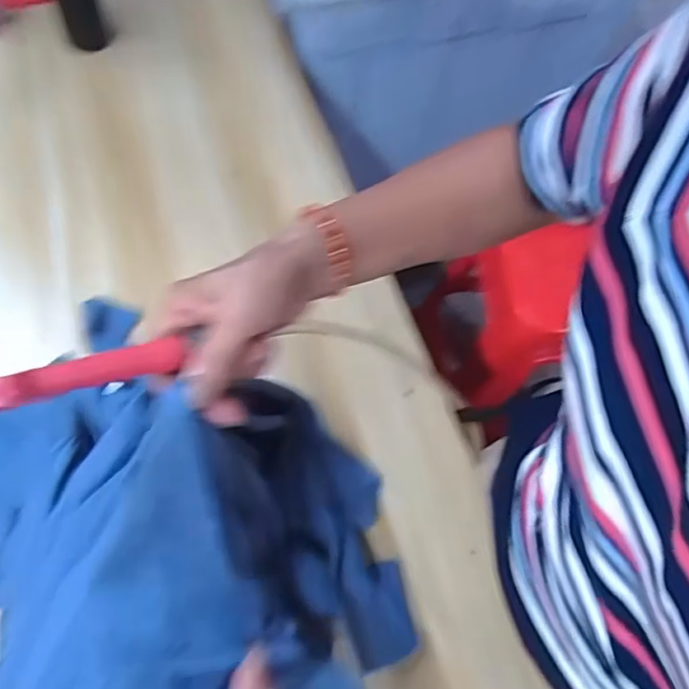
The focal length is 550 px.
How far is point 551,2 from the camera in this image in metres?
1.094

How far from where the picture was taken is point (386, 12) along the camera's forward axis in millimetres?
968

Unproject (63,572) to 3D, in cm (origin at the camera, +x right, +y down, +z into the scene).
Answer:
(-23.9, 19.3, 44.2)

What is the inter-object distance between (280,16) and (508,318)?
26.76 inches

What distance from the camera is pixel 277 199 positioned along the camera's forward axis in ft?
4.238

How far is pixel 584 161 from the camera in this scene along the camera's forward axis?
0.314m

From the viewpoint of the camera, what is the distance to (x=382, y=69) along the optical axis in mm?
1118

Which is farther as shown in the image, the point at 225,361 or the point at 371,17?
the point at 371,17

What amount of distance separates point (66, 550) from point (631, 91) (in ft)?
1.670

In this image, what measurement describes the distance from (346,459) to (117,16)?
33.82 inches

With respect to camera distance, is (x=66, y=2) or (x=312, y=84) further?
(x=312, y=84)

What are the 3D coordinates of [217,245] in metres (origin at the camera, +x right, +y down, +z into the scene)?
(-0.302, -0.232, 1.262)

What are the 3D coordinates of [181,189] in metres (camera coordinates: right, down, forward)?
(-0.359, -0.338, 1.168)

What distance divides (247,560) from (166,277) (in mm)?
839

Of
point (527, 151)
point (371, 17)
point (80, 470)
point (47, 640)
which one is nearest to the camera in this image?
point (527, 151)

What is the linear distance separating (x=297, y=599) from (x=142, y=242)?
0.834 meters

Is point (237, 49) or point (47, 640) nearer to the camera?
point (47, 640)

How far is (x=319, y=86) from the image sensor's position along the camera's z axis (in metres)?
1.139

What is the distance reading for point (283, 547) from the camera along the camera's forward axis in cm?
51.3

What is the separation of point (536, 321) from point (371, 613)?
66.2 centimetres

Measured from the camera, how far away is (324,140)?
1277mm

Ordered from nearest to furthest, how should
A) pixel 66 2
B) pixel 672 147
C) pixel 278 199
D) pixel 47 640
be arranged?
pixel 672 147 → pixel 47 640 → pixel 66 2 → pixel 278 199

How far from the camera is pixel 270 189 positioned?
4.173 ft
